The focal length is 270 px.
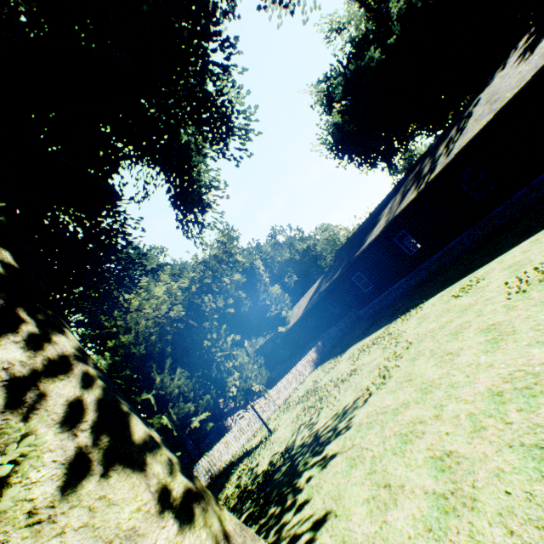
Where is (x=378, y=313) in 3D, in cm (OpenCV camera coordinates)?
(873, 337, 2225)

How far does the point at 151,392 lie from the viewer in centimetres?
2894

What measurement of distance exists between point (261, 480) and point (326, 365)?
34.4ft

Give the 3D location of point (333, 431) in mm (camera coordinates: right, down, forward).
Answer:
(2027, 5241, 8945)

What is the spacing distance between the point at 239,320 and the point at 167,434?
1687 centimetres

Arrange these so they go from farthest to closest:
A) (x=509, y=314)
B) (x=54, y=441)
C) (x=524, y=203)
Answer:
(x=524, y=203)
(x=509, y=314)
(x=54, y=441)

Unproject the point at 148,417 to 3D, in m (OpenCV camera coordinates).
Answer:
(-12.82, 15.11, 28.19)

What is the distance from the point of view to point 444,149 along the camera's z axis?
15750mm

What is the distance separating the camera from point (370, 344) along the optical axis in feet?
50.1

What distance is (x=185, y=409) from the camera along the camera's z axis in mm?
27219

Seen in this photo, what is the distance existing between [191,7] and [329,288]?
924 inches

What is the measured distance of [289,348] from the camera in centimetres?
3809

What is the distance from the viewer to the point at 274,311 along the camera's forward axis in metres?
38.5

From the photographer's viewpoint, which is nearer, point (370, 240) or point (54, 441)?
point (54, 441)

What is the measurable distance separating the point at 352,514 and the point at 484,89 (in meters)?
21.2

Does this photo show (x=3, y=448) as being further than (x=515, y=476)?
No

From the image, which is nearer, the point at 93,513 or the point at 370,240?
the point at 93,513

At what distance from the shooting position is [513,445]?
3693mm

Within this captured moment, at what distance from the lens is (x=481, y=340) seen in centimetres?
663

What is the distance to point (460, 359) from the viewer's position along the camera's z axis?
6.61 meters

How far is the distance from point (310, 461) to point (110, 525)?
22.4ft

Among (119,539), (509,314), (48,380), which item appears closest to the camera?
(119,539)

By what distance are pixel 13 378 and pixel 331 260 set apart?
56.3 m
